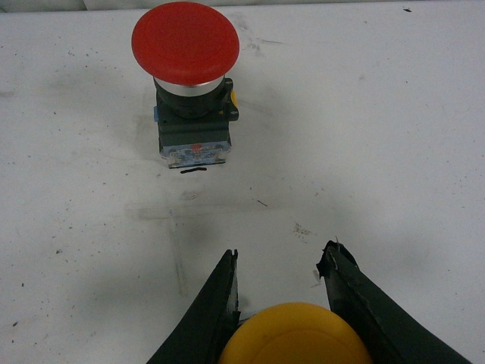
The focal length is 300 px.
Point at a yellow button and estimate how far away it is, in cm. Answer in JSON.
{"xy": [292, 337], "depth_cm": 6.5}
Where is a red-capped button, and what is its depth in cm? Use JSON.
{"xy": [186, 42], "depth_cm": 10.9}
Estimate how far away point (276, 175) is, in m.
0.175
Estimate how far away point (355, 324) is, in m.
0.076
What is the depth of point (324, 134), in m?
0.190
